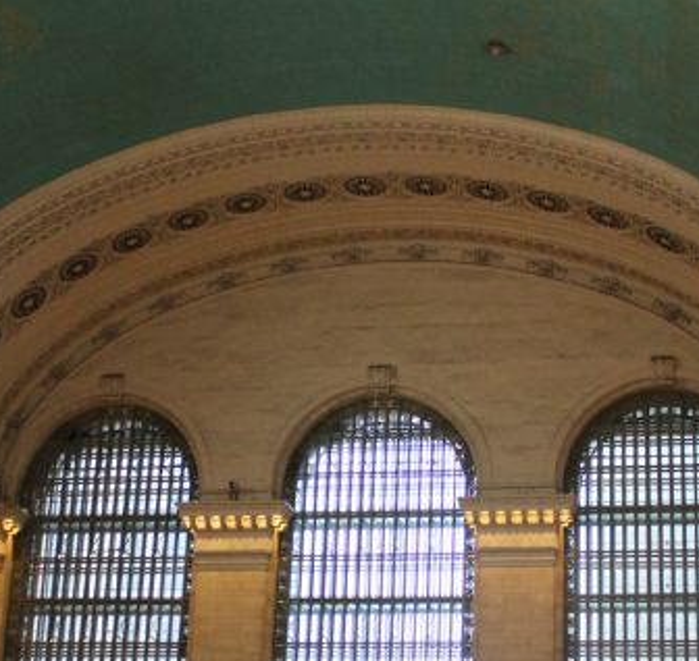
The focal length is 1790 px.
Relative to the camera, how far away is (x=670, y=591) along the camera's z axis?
32.6 metres

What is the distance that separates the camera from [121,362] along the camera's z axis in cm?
3583

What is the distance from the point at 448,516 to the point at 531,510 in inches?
74.5

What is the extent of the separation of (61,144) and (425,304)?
8812 mm

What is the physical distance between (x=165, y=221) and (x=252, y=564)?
261 inches

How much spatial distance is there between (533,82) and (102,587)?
1351 cm

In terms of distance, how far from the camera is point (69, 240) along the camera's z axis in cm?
3225

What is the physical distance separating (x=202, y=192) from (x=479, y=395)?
264 inches

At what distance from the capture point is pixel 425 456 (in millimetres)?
34588

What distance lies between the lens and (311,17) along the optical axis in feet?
87.8

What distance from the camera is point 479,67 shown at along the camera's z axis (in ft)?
91.0

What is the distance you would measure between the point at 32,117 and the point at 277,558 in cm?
1026

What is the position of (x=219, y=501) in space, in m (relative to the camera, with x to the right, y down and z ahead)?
(-2.49, 3.28, 34.14)

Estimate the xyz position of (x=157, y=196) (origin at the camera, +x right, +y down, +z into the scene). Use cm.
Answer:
(-342, -238, 3203)

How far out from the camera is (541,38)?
2608 centimetres

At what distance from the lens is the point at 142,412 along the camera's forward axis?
1408 inches

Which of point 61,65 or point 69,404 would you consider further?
point 69,404

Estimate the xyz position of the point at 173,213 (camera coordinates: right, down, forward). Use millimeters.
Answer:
(-3218, -2143, 32987)

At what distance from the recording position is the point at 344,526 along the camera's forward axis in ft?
112

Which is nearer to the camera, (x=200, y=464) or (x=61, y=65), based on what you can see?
(x=61, y=65)

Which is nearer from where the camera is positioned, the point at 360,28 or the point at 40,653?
the point at 360,28
